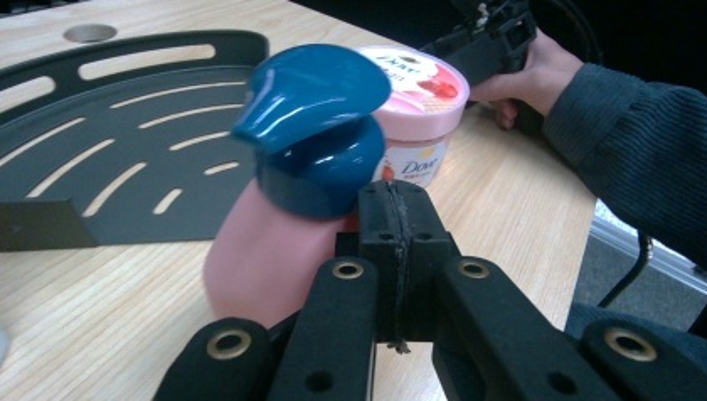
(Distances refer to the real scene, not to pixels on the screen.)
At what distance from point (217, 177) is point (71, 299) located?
4.40 inches

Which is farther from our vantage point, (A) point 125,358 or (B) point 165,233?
(B) point 165,233

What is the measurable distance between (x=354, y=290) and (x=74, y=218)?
7.79 inches

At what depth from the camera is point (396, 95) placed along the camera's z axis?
238 mm

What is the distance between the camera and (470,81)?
303mm

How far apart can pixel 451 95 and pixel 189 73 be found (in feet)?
0.843

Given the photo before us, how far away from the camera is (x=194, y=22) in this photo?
443 mm

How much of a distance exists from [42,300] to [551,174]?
364 mm

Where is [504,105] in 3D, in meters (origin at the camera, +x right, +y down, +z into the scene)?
(0.138, -0.087, 0.334)

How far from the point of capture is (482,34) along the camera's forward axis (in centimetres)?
28.6

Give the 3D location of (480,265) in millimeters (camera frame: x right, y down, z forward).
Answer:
(26, 13, 76)

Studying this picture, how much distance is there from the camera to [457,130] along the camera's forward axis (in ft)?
1.128

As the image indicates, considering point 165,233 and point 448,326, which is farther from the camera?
point 165,233

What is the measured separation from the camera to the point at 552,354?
0.170 ft

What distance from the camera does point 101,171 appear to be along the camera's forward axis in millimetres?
257

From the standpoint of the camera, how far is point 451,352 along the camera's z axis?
75mm

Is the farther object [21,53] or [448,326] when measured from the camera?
[21,53]
